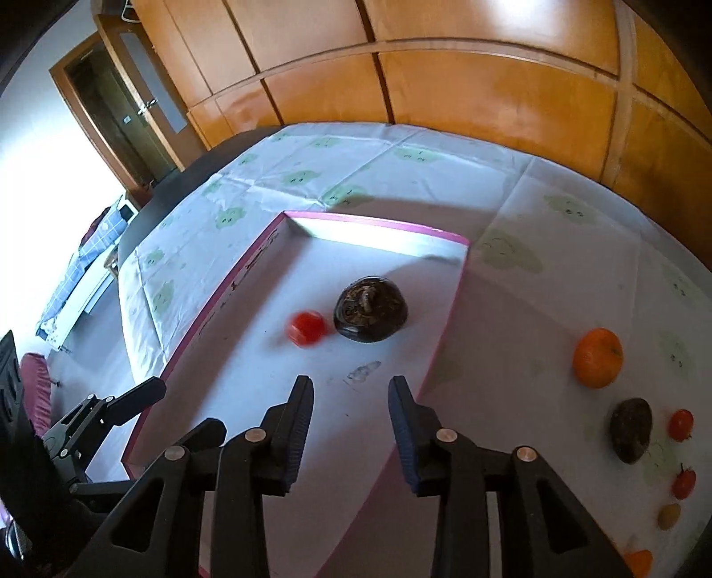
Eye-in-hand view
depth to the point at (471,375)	16.1 cm
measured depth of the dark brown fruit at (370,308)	17.3 cm
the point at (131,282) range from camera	36.7 cm
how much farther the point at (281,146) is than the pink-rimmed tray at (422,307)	27.5 cm
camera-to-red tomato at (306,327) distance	19.1 cm
